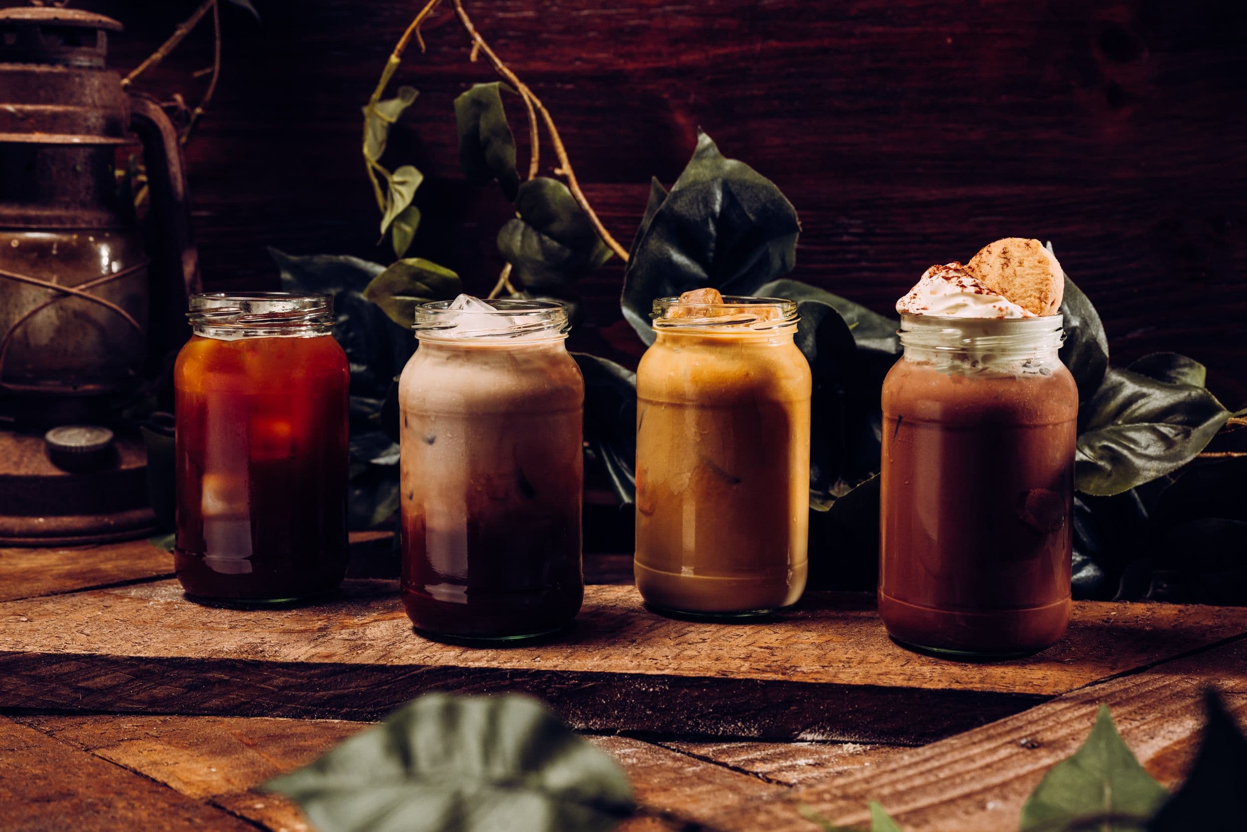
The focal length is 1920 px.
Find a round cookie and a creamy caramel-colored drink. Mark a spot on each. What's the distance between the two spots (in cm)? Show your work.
Round cookie: at (1020, 273), depth ≈ 77.8 cm
Creamy caramel-colored drink: at (492, 470), depth ≈ 77.7 cm
Offset across the image ≈ 22.9 cm
Depth offset = 77.8 - 77.7 = 0.1 cm
Straight-line distance = √(offset across the image² + depth offset²) = √(22.9² + 0.1²) = 22.9 cm
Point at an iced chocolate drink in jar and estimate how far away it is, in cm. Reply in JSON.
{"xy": [980, 459], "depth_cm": 75.0}
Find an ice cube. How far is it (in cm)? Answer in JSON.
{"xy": [487, 318], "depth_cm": 78.4}
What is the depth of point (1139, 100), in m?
0.967
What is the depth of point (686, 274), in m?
0.901
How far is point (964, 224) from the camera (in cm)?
99.5
